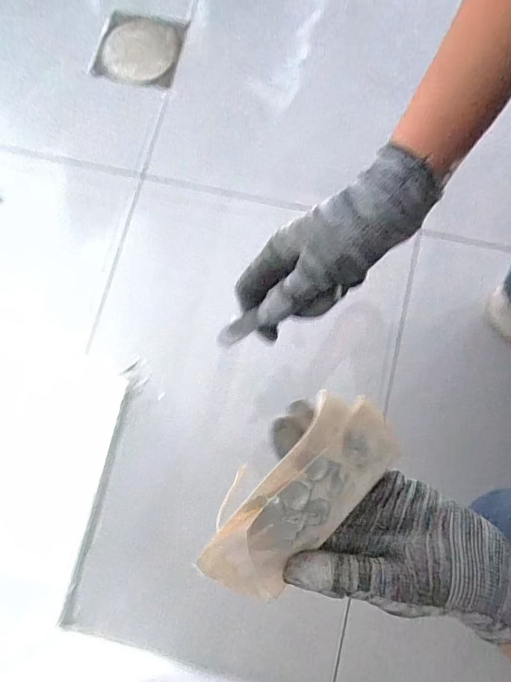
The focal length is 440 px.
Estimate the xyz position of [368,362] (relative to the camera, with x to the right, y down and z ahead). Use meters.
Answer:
(0.151, 0.032, 0.584)

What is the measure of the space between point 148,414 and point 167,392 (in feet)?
0.124

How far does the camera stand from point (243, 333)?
0.317 meters

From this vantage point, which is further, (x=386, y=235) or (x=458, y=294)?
(x=458, y=294)

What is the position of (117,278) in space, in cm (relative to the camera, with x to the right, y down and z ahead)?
(-19.4, -8.4, 62.9)

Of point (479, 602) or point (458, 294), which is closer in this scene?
point (479, 602)

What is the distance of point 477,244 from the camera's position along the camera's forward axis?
23.86 inches

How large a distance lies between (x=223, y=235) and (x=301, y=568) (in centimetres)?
49.7

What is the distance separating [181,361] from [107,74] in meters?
0.468

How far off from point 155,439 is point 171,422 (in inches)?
1.16

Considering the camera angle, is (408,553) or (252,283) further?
(252,283)

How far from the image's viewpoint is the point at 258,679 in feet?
1.492

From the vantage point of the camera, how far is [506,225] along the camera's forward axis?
0.595 m

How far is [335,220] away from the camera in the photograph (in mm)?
272

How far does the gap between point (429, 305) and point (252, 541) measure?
50.7 cm

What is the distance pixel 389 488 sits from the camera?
0.868 feet

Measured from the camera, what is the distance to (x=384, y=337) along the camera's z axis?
22.51 inches

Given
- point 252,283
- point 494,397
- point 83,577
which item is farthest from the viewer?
point 494,397

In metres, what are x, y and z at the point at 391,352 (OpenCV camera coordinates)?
(0.180, 0.019, 0.579)

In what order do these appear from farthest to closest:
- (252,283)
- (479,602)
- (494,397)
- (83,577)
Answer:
(494,397) → (83,577) → (252,283) → (479,602)

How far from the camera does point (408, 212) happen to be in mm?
268

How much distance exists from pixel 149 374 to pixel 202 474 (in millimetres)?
147

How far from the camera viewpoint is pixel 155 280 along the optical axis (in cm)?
62.4
